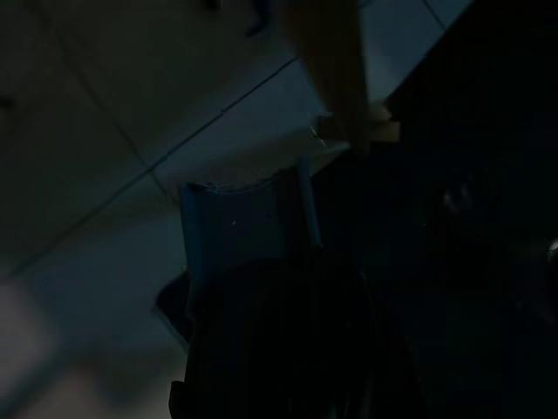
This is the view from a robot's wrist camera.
1. Along the viewing direction, how far away is point [126, 180]? Measure in cm. No need to be exact.
About 69 centimeters
2. What's the range from the camera to point [112, 113]? Measure in cm. No need to be exact.
About 71 centimeters
3. I want to know how far point [478, 176] is from the camera. Measure in cm. No need to be exact.
About 63 centimeters
4. Give the 3D distance separating point [266, 106] and point [126, 180]. Measure in cm. No need to be exact.
About 31 centimeters
5. Along the viewing direction, how far away is point [122, 189]? Measure in cm. No need to be exact.
About 69 centimeters
6. depth of point [43, 71]
Measure in cm. No need to be exact.
About 74 centimeters
7. I'd like the distance from the camera to point [266, 106]. Measure in cm. No need to be exact.
About 66 centimeters
8. From where this photo was taken, how far away is point [309, 114]? Measure in cm. No need to be exact.
About 66 centimeters
